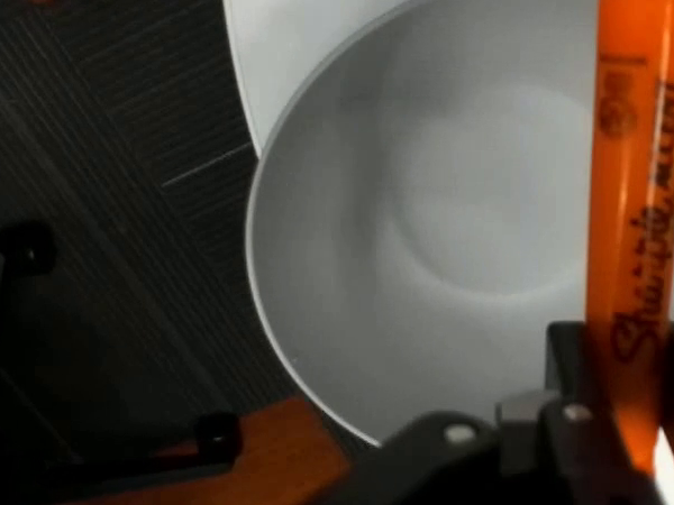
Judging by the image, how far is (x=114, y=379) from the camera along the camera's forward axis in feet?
4.208

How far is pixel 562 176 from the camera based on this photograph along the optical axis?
0.989 ft

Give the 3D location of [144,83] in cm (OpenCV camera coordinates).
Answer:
(-23.5, -21.1, 109.7)

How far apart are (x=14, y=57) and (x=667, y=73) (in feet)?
3.545

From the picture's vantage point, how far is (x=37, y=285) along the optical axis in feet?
4.028

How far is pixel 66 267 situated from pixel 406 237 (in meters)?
0.981

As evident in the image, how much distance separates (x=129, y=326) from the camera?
4.072ft

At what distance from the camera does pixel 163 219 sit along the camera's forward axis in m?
1.167

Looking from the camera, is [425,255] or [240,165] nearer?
[425,255]

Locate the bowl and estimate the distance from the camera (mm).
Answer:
(477, 229), 311 mm

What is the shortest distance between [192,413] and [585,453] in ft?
4.039

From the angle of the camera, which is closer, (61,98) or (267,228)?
(267,228)

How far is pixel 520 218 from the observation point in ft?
1.012

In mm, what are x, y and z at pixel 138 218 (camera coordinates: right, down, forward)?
(-260, -45, 1171)

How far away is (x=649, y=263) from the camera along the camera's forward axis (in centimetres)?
14.9

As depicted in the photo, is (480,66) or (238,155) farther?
(238,155)

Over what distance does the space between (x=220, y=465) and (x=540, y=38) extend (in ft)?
3.405

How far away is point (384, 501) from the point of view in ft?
0.339

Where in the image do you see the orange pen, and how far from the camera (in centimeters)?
[643, 149], 14.3 centimeters
